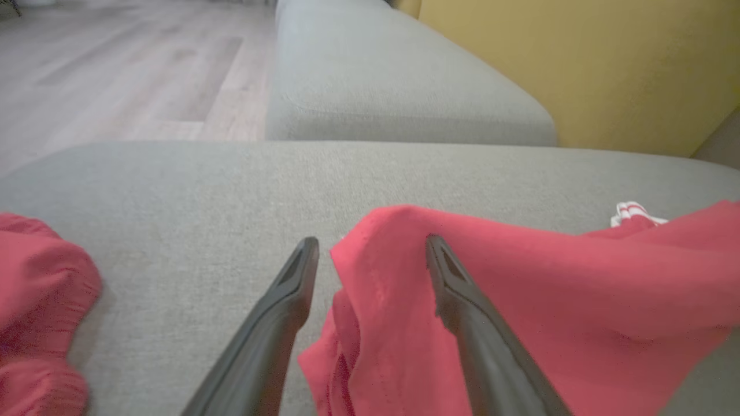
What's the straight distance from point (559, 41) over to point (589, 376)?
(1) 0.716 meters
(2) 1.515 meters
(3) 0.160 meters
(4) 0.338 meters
(1) 0.716 meters
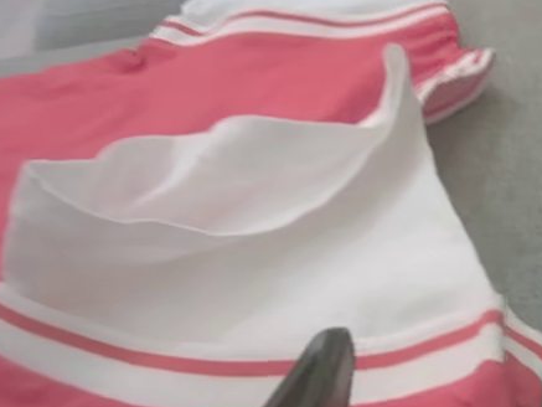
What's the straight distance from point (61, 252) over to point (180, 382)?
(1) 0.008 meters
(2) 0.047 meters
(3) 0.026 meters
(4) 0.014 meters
(2) 0.047 meters
